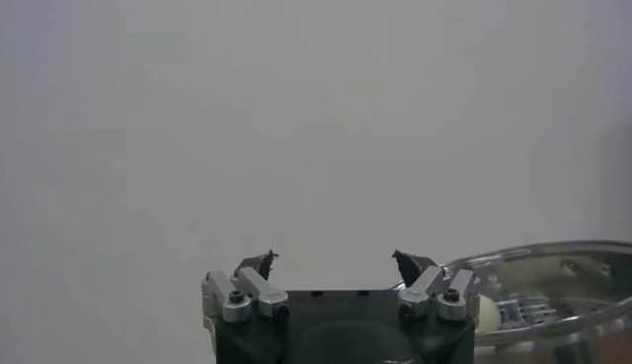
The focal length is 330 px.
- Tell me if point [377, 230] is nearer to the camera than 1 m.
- yes
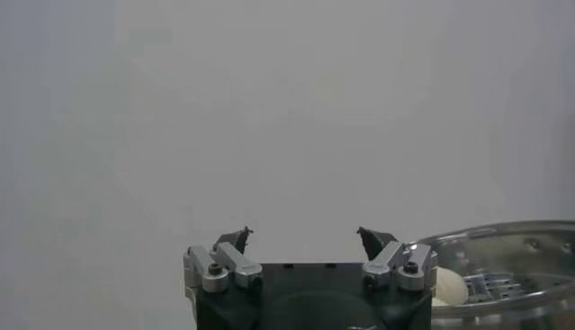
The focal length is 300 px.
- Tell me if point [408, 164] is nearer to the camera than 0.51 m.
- no
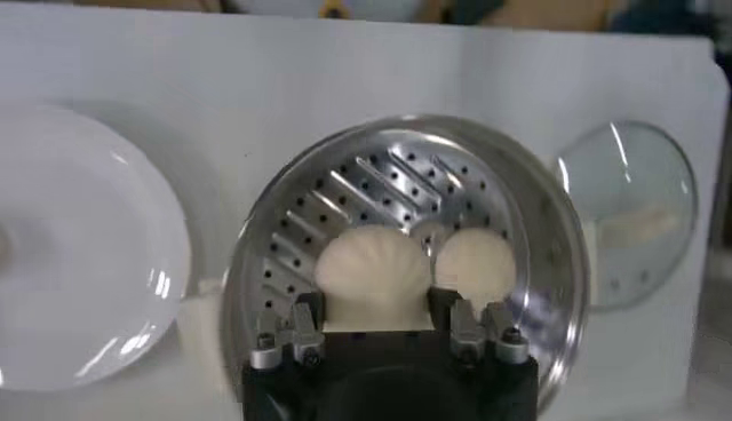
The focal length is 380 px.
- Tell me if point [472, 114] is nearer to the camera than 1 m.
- yes
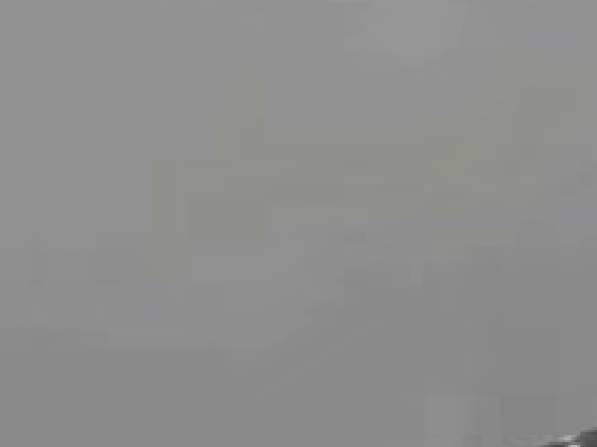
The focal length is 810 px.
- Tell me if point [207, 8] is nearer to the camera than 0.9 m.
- yes
